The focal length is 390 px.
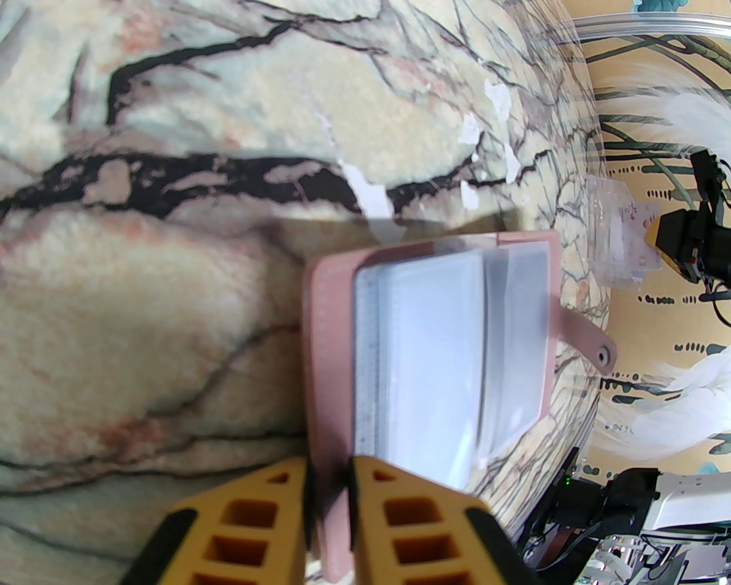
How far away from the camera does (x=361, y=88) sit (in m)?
0.101

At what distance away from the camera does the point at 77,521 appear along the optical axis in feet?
0.175

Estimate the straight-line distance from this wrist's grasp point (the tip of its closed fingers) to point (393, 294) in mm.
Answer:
47

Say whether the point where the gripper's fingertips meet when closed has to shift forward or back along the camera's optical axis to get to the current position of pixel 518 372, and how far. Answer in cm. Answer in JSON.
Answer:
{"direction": "forward", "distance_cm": 5.5}

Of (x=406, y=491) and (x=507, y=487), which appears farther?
(x=507, y=487)

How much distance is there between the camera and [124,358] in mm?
64

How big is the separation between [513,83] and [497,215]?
0.317ft

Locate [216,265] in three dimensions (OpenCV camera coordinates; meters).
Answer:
(-0.024, -0.003, 0.076)

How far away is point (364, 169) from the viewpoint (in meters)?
0.103

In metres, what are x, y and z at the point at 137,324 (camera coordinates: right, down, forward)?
(-0.037, 0.008, 0.066)

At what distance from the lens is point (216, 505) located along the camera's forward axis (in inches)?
2.48

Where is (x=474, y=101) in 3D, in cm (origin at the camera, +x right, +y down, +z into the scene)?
(6.4, -8.0, 14.8)

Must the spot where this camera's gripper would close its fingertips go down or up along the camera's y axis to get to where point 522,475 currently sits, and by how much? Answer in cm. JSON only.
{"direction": "down", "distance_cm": 10.3}

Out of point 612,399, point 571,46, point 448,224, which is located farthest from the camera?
point 612,399

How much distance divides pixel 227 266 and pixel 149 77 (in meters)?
0.044

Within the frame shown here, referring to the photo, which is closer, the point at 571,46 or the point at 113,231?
the point at 113,231

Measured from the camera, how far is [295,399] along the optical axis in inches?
3.61

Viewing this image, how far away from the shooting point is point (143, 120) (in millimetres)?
63

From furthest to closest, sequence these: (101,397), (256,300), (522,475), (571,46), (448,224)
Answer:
(571,46) → (522,475) → (448,224) → (256,300) → (101,397)

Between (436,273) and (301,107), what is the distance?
0.057m

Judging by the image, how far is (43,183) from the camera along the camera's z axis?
0.167 feet

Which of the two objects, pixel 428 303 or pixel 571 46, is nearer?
pixel 428 303

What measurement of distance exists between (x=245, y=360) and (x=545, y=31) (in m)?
0.406

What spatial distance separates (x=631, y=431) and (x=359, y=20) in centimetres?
79.5

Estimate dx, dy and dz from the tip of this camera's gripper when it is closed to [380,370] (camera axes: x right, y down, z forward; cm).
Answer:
(1.7, -2.4, 0.0)

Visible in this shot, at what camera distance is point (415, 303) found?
3.86 inches

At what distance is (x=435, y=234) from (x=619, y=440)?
74.0 centimetres
